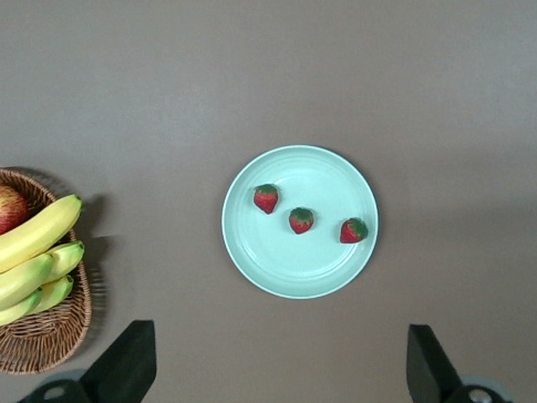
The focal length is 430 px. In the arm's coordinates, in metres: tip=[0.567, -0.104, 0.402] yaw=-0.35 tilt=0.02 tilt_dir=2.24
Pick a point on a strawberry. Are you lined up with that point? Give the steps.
Strawberry: at (301, 217)
Spot straight below the gripper: (306, 211)
Offset right in the picture ~ -0.005 m
Offset up in the picture ~ -0.006 m
Picture right, in the arm's axes = (cos(yaw), sin(yaw)) = (cos(-0.35), sin(-0.35)) = (0.939, -0.343)
Picture up, in the arm's axes = (-sin(yaw), cos(yaw)) = (0.343, 0.939)
Move = offset right * picture right + offset up * picture up = -0.005 * (0.939, -0.343) + (-0.006) * (0.343, 0.939) = (-0.007, -0.004) m
New position = tip + move = (0.567, -0.104) + (-0.007, -0.004) = (0.560, -0.108) m
Length of the move = sqrt((-0.007)**2 + (-0.004)**2) = 0.008 m
Lined up (within 0.02 m)? 0.008 < 0.02, so yes
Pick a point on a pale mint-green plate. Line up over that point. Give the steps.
Pale mint-green plate: at (307, 265)
Spot straight below the gripper: (306, 211)
Offset right in the picture ~ -0.001 m
Offset up in the picture ~ -0.074 m
Picture right, in the arm's axes = (cos(yaw), sin(yaw)) = (cos(-0.35), sin(-0.35)) = (0.939, -0.343)
Picture up, in the arm's axes = (-sin(yaw), cos(yaw)) = (0.343, 0.939)
Move = offset right * picture right + offset up * picture up = -0.001 * (0.939, -0.343) + (-0.074) * (0.343, 0.939) = (-0.026, -0.069) m
New position = tip + move = (0.567, -0.104) + (-0.026, -0.069) = (0.541, -0.173) m
Length of the move = sqrt((-0.026)**2 + (-0.069)**2) = 0.074 m
Already lined up (within 0.02 m)? 0.074 >= 0.02, so no
